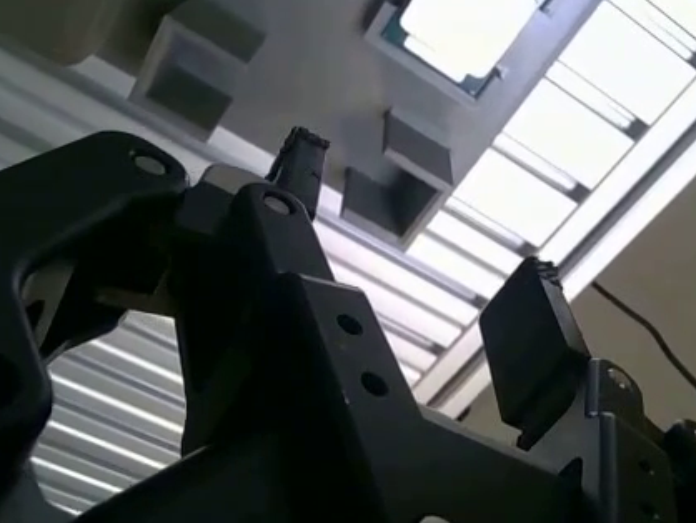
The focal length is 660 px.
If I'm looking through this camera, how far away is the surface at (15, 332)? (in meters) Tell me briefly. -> I'd say 0.068 meters.
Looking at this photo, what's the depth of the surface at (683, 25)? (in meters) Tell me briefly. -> I'd say 0.265 meters.
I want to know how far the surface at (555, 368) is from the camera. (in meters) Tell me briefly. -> 0.126 meters from the camera.
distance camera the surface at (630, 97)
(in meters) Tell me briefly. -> Depth: 0.283 meters.
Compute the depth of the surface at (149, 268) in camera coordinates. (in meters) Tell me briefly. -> It's about 0.104 meters away.
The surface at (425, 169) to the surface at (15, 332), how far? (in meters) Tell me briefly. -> They're about 0.210 meters apart.
